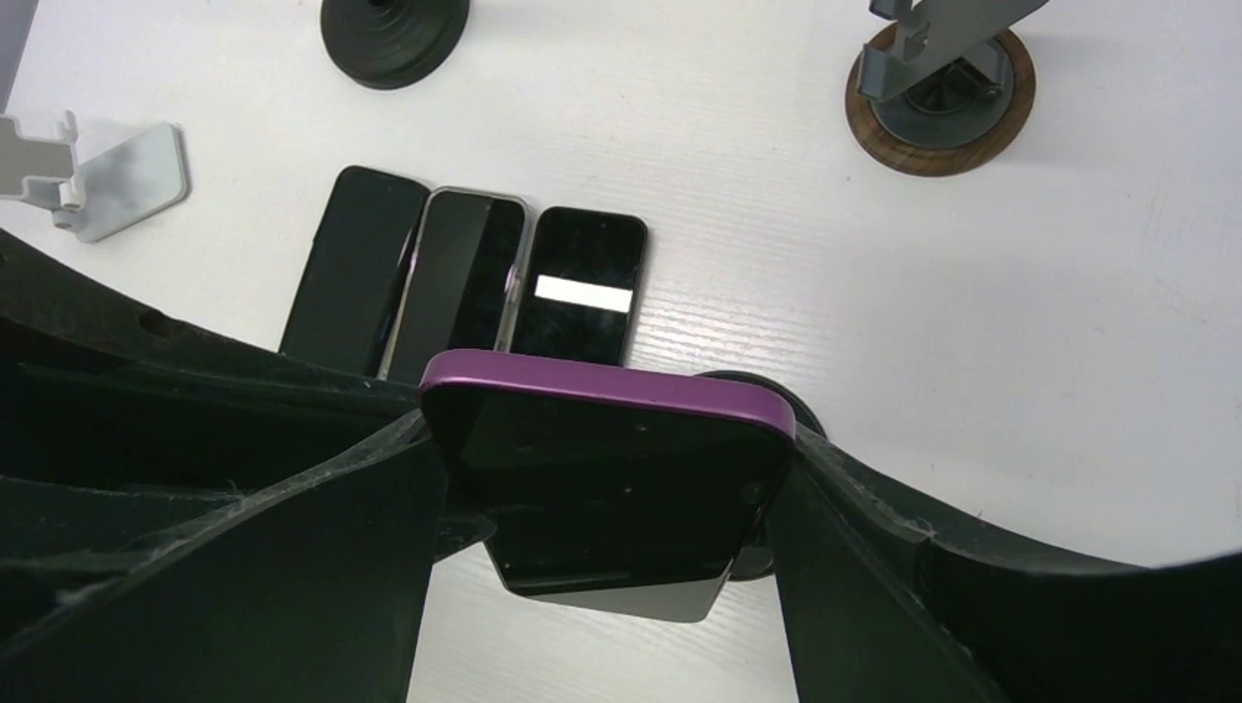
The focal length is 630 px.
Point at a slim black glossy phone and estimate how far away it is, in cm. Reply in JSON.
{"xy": [459, 300], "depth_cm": 39.7}
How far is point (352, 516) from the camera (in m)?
0.090
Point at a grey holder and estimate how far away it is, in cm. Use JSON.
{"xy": [946, 32], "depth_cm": 26.5}
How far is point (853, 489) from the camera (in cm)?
9.5
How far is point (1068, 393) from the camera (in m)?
0.311
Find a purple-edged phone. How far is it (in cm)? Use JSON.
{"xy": [618, 462], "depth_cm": 12.3}
